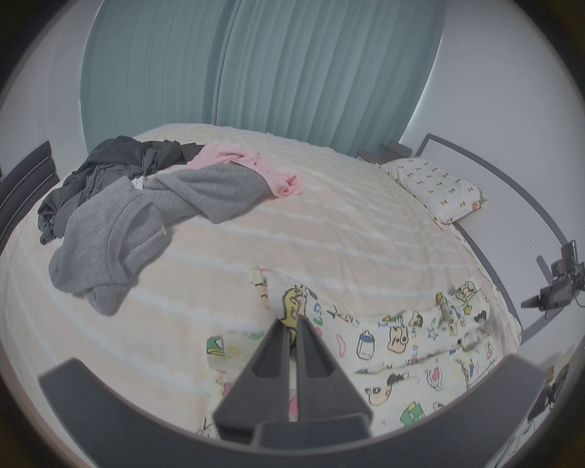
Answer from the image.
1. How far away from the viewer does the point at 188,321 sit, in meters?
About 0.147 m
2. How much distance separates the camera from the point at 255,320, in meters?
About 0.168 m
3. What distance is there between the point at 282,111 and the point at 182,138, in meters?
About 0.803 m
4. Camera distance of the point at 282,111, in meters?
About 1.035 m
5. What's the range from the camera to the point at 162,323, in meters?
About 0.135 m
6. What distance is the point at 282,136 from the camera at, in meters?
About 1.167 m
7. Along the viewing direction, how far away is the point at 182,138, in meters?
About 0.584 m
